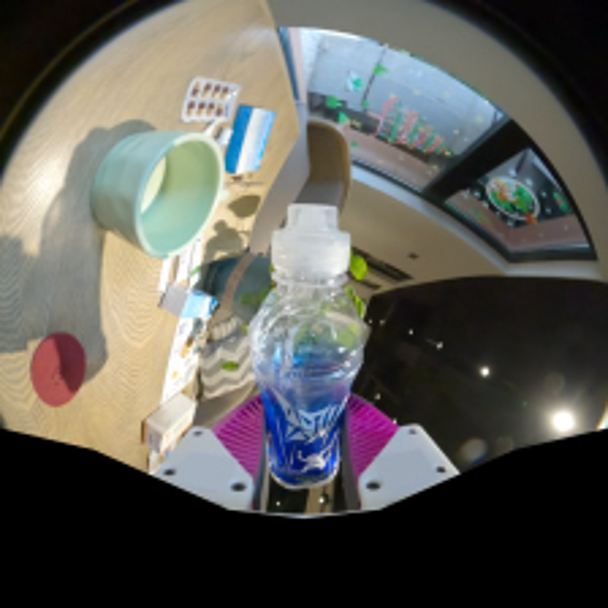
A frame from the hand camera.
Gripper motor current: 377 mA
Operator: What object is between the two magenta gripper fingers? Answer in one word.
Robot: Bottle
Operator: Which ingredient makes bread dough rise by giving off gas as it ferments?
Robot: Yeast
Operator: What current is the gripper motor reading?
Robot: 377 mA
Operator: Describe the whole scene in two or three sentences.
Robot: A wide, round fisheye view shows a gripper holding a clear and blue bottle with a whitish cap. On the left, a light wooden surface holds a pale green cup, a round dark red item, a blister pack and a blue and white item. On the right are windows with colourful decorations and a glossy dark surface reflecting bright lights.
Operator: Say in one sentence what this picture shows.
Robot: A gripper with magenta fingers is holding a clear plastic bottle with a blue lower part, with a pale green cup on a wooden surface nearby.
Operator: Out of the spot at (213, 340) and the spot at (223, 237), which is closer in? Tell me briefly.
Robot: Closer: the spot at (223, 237)
